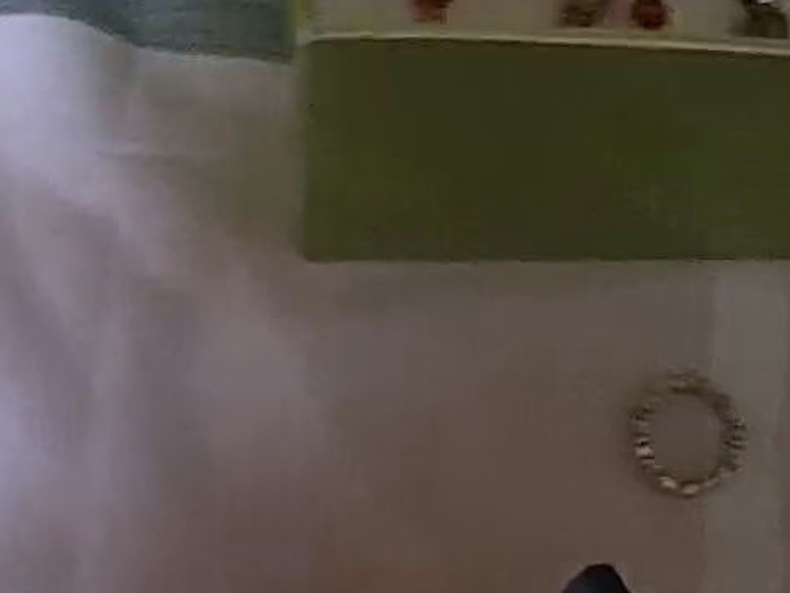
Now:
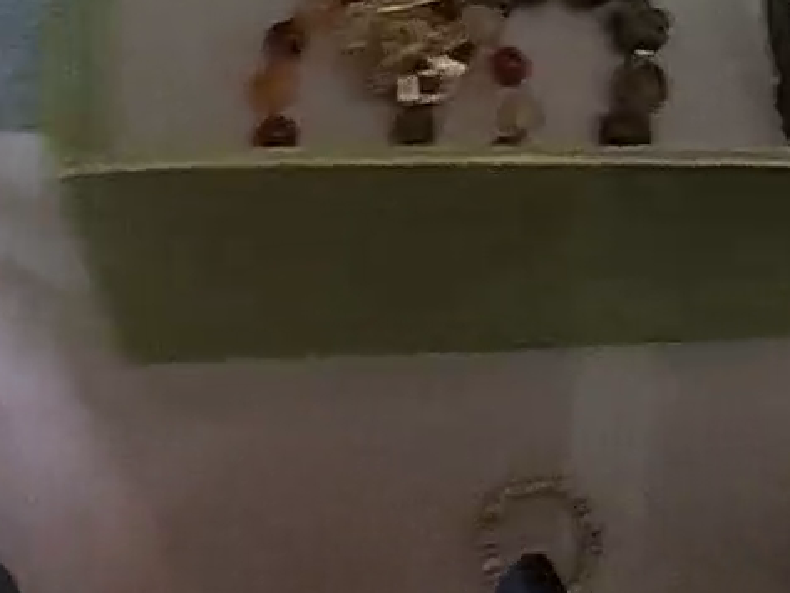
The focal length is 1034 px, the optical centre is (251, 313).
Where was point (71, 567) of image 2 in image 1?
[244, 440]
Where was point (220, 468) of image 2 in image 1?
[392, 358]
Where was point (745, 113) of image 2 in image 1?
out of view
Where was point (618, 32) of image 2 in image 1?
out of view
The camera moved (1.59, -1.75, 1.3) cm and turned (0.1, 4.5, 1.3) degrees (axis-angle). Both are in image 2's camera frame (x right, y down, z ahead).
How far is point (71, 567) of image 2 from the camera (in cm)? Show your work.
In image 1: (244, 440)
Lens distortion: small
With the camera's turn undone = (244, 440) rotated by (-0.1, -4.5, -1.3) degrees = (165, 443)
Disparity in y = 443 − 567 = -124 px
Pixels from centre = 443 − 313 = 130 px
Depth = (focal length × move down − pixels from centre × move ahead) / disparity = (1034 × (-1.75) − 130 × 1.3) / (-124) = (-1809.5 − 169) / (-124) = -1978.5 / (-124) = 16.0 cm
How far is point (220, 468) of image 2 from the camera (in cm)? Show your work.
In image 1: (392, 358)
Lens distortion: small
With the camera's turn undone = (392, 358) rotated by (-0.1, -4.5, -1.3) degrees = (311, 357)
Disparity in y = 357 − 468 = -111 px
Pixels from centre = 357 − 313 = 44 px
Depth = (focal length × move down − pixels from centre × move ahead) / disparity = (1034 × (-1.75) − 44 × 1.3) / (-111) = (-1809.5 − 57.2) / (-111) = -1866.7 / (-111) = 16.8 cm
